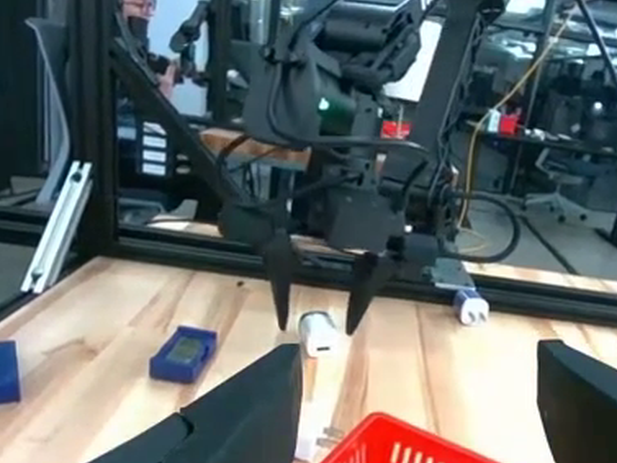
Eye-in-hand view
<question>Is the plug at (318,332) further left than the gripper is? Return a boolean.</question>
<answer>True</answer>
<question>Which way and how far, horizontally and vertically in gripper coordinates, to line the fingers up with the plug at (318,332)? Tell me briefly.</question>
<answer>Shift 68 millimeters left and 159 millimeters down.</answer>
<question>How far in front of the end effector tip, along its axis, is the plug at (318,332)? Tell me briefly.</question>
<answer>339 millimeters.</answer>
